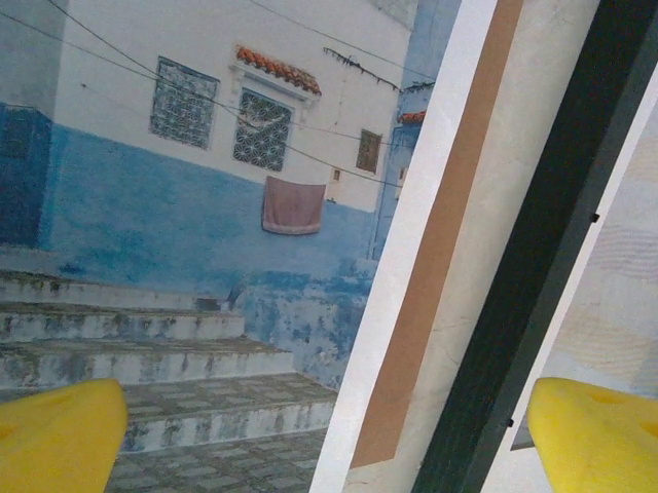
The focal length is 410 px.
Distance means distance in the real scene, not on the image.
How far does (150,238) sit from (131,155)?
24 millimetres

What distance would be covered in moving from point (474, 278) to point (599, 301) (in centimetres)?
13.3

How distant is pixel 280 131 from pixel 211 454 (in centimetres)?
11.8

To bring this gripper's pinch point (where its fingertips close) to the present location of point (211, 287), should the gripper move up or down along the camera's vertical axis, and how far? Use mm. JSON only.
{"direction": "up", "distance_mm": 23}

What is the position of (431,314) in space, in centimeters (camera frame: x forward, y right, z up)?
(18.6, 5.0, -3.1)

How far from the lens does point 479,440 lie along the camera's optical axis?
0.197m

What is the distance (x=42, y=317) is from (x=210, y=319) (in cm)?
4.6

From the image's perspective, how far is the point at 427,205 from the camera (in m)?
0.164

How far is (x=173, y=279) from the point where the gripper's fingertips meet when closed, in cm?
6.2

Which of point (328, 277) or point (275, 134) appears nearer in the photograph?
point (275, 134)

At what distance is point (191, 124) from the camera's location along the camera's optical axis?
0.115 metres

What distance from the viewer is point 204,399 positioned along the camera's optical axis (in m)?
0.140

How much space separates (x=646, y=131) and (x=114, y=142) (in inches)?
11.17

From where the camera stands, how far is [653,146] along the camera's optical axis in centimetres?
24.6

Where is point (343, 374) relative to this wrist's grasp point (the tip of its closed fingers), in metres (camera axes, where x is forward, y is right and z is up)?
(0.075, 0.008, -0.017)

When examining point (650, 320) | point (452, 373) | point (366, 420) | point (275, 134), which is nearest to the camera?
point (275, 134)

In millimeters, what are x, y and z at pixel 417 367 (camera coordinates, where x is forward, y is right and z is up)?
(192, 45, -57)

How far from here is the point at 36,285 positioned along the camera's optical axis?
0.350ft

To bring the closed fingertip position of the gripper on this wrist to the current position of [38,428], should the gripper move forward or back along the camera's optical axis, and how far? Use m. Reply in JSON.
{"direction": "back", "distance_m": 0.025}

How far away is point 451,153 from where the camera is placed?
16.5cm

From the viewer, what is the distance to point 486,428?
19.6 centimetres

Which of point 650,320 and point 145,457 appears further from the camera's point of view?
point 650,320

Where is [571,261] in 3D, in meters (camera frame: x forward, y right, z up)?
(0.189, 0.117, -0.006)

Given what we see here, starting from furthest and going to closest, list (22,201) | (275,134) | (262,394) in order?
(262,394) > (275,134) > (22,201)

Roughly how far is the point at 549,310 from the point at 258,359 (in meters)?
0.140

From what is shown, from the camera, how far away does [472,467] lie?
19.8 cm

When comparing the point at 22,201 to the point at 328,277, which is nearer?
the point at 22,201
